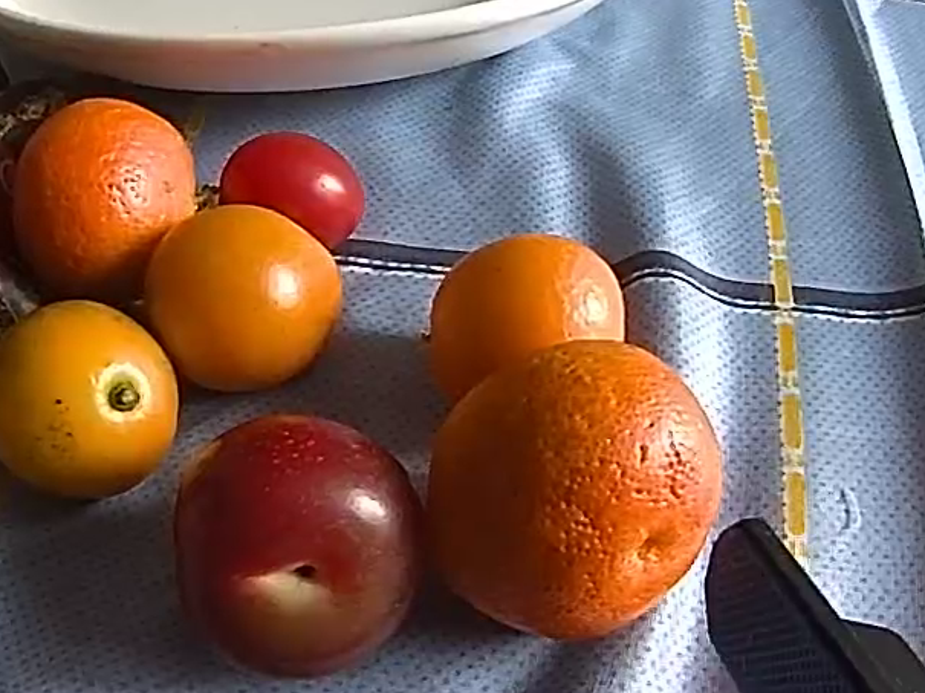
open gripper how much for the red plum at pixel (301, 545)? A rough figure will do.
The true width of the red plum at pixel (301, 545) is 4 cm.
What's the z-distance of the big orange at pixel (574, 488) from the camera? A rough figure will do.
From the lens, the big orange at pixel (574, 488) is about 12 cm away.
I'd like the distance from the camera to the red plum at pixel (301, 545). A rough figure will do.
The distance between the lens and the red plum at pixel (301, 545) is 13 cm.
